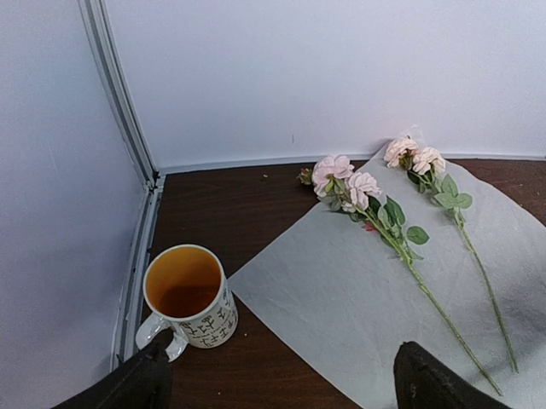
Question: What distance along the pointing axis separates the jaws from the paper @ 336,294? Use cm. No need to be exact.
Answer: 24 centimetres

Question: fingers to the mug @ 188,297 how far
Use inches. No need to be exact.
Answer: 12 inches

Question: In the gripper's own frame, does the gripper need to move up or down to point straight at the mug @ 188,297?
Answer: down

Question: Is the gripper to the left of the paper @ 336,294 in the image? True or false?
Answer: true

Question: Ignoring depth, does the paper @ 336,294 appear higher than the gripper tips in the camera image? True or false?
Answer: true

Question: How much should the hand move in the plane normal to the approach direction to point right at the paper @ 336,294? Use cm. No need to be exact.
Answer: right: 8 centimetres; down: 18 centimetres

